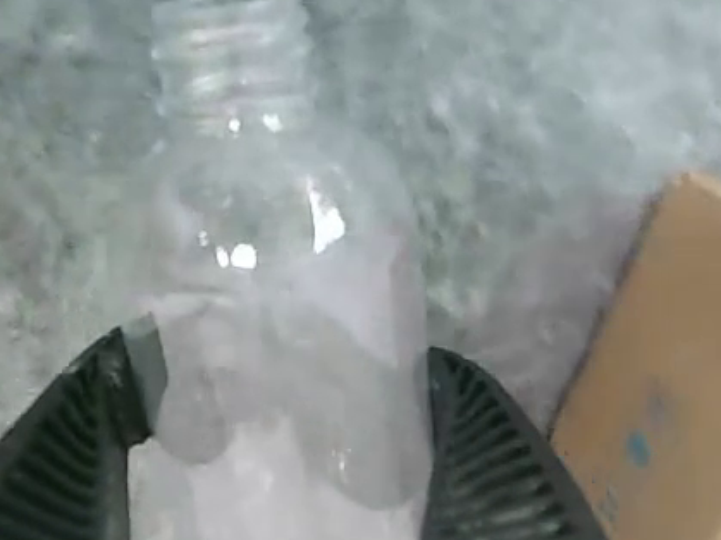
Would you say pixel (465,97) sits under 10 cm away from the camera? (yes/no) no
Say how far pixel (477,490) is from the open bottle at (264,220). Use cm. approx. 6.2 cm
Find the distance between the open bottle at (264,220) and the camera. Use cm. approx. 13.8 cm
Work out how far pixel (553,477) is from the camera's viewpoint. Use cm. approx. 10.2 cm
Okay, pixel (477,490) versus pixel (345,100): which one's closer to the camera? pixel (477,490)
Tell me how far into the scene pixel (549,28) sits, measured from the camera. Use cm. approx. 15.4 cm
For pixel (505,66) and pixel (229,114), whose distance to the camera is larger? pixel (505,66)
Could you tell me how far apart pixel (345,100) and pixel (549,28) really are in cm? approx. 4.3 cm
